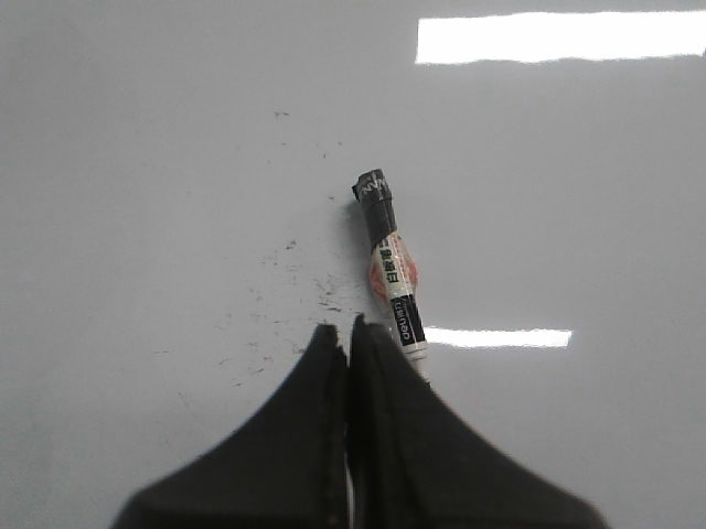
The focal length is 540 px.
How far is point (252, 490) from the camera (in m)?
0.057
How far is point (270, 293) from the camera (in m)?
0.342
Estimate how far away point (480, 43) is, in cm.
38.0
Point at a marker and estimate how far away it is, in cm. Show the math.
Position in the image: (393, 269)
Opposite edges: (369, 280), (416, 271)
Size in pixels = sqrt((416 - 369)**2 + (280 - 271)**2) = 48 px
Physical size ~ 2.9 cm
Distance = focal length * physical size / size in pixels = 540 * 2.9 / 48 = 32.6 cm
